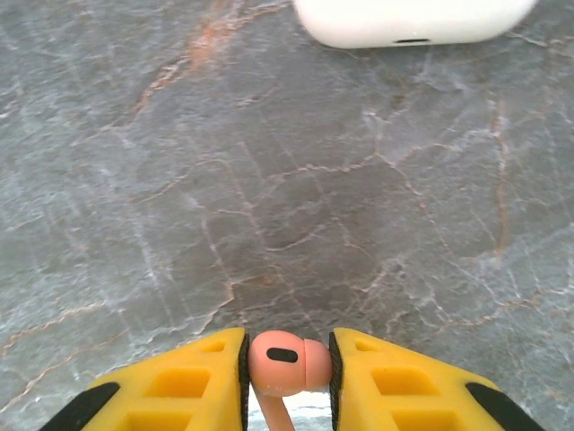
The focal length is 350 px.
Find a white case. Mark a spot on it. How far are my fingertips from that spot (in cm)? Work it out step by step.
Where the fingertips would meet: at (292, 344), depth ≈ 9.3 cm
White case: at (413, 20), depth ≈ 8.2 cm
Ahead = object depth − fingertip depth = 8.2 − 9.3 = -1.1 cm
Right of the fingertips ≈ 2.8 cm
Down from the fingertips ≈ -8.0 cm
Distance = √(ahead² + right² + down²) = √((-1.1)² + 2.8² + (-8.0)²) = 8.5 cm
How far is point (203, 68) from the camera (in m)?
0.103
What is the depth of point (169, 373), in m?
0.070
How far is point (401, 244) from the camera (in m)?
0.099
